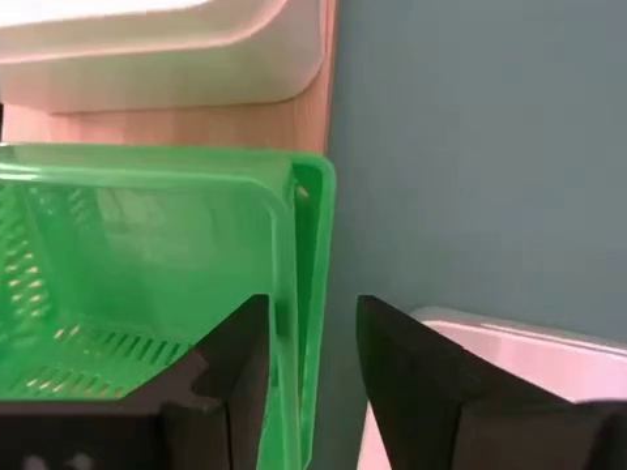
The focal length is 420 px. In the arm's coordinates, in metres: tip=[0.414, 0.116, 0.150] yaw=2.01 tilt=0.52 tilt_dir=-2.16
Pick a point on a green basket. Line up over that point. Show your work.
Green basket: at (102, 282)
Going straight down, the gripper lands at: (363, 292)
Offset right in the image ≈ -0.133 m
Offset up in the image ≈ 0.006 m
Image right, in the arm's axes = (cos(yaw), sin(yaw)) = (cos(2.01), sin(2.01)) = (-0.425, 0.905)
Image up, in the arm's axes = (-sin(yaw), cos(yaw)) = (-0.905, -0.425)
Move = offset right × image right + offset up × image up = -0.133 × (-0.425, 0.905) + 0.006 × (-0.905, -0.425) = (0.051, -0.123) m
Goal = tip + move = (0.414, 0.116) + (0.051, -0.123) = (0.465, -0.007) m
Length of the move = √(0.051² + (-0.123)²) = 0.133 m
Already lined up (within 0.02 m)? 0.133 ≥ 0.02, so no
